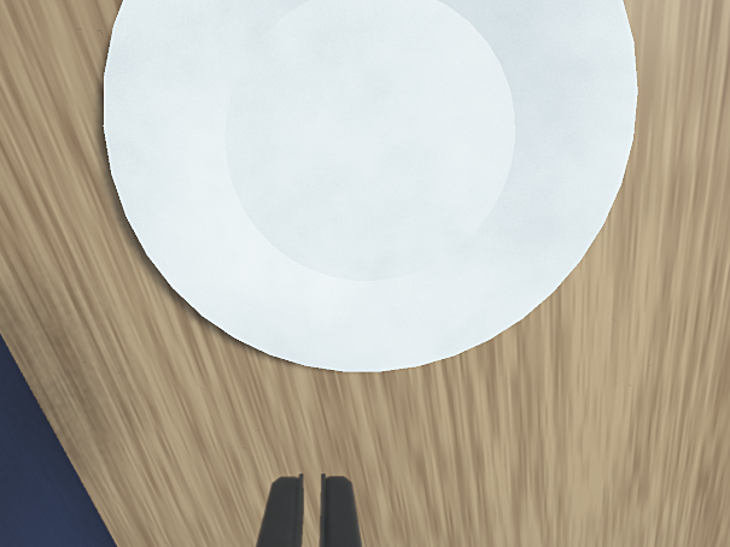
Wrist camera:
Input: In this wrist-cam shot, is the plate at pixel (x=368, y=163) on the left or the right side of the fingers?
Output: right
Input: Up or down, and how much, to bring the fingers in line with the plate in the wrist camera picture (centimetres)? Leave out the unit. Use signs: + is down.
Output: -1
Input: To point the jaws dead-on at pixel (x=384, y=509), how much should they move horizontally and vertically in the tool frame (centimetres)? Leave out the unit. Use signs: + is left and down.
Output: (-4, +25)
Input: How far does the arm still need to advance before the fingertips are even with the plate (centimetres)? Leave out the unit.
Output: 21
